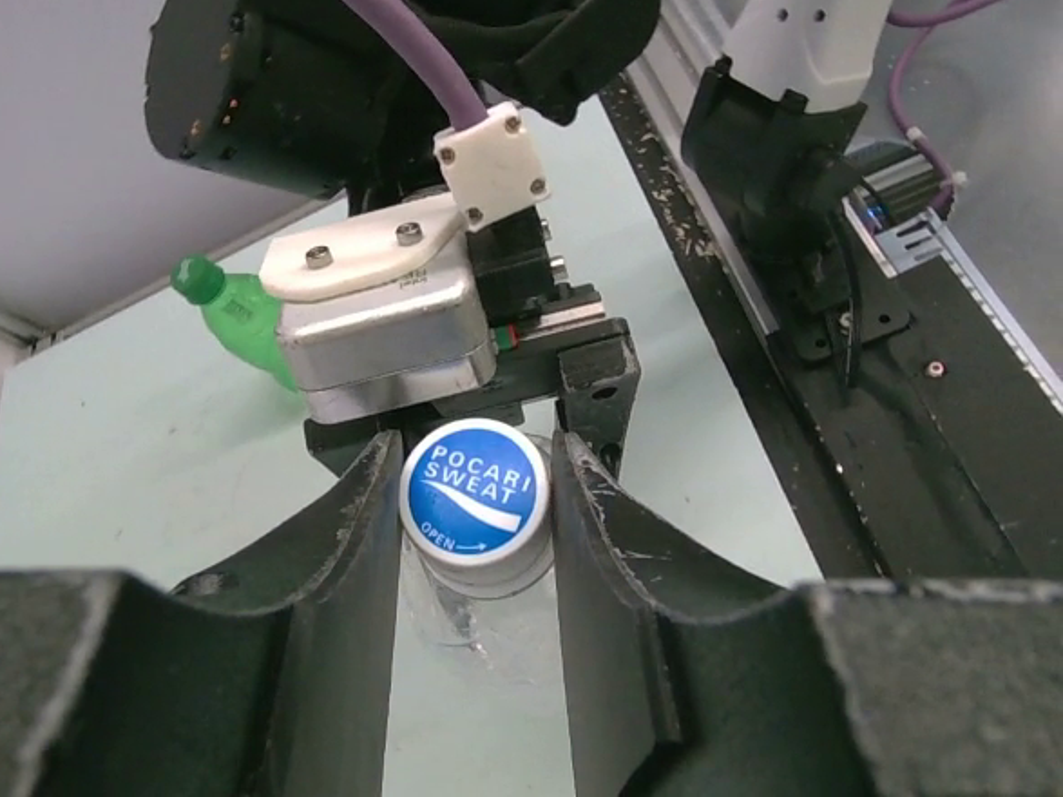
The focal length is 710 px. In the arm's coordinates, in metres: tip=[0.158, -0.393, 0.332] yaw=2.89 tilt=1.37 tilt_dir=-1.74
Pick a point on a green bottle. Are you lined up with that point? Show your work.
Green bottle: pixel (239, 312)
Going straight down, the gripper lands at: (480, 451)
Offset right in the image: about -0.276 m
Offset up in the image: about 0.216 m
Image right, in the arm's axes = (cos(yaw), sin(yaw)) = (cos(2.89), sin(2.89)) = (-0.969, 0.249)
Image up, in the arm's axes = (-sin(yaw), cos(yaw)) = (-0.249, -0.969)
Move = offset right * image right + offset up * image up = -0.276 * (-0.969, 0.249) + 0.216 * (-0.249, -0.969) = (0.214, -0.278) m
New position = tip + move = (0.158, -0.393) + (0.214, -0.278) = (0.372, -0.671) m
Distance to move = sqrt(0.214^2 + (-0.278)^2) = 0.351 m
Lined up (within 0.02 m)? 0.351 >= 0.02, so no
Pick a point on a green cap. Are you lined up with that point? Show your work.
Green cap: pixel (200, 279)
Going straight down, the gripper lands at: (480, 451)
Offset right in the image: about -0.275 m
Offset up in the image: about 0.218 m
Image right, in the arm's axes = (cos(yaw), sin(yaw)) = (cos(2.89), sin(2.89)) = (-0.969, 0.249)
Image up, in the arm's axes = (-sin(yaw), cos(yaw)) = (-0.249, -0.969)
Move = offset right * image right + offset up * image up = -0.275 * (-0.969, 0.249) + 0.218 * (-0.249, -0.969) = (0.212, -0.280) m
New position = tip + move = (0.158, -0.393) + (0.212, -0.280) = (0.370, -0.673) m
Distance to move = sqrt(0.212^2 + (-0.280)^2) = 0.351 m
Lined up (within 0.02 m)? 0.351 >= 0.02, so no
